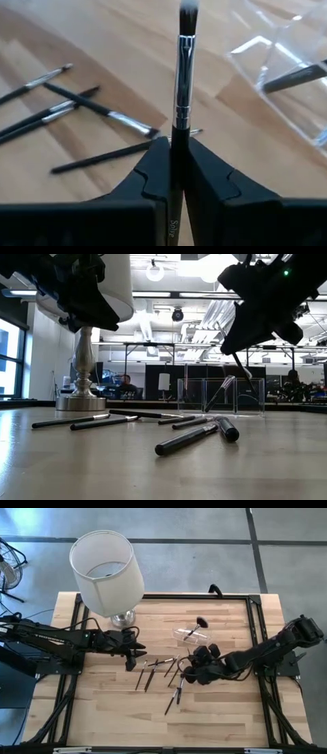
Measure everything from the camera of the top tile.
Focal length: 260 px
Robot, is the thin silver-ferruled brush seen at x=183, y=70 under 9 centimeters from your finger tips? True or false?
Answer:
True.
